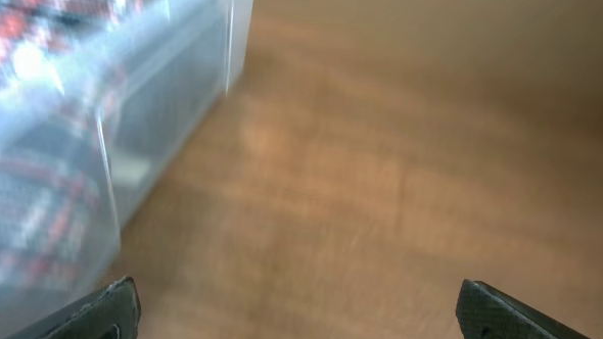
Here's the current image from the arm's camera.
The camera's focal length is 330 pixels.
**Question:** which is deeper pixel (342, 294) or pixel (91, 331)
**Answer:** Pixel (342, 294)

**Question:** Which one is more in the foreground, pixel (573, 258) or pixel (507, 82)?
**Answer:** Pixel (573, 258)

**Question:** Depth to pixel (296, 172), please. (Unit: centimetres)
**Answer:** 29.2 cm

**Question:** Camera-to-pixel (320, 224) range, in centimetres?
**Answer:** 25.4 cm

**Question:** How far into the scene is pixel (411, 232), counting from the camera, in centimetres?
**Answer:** 26.2 cm

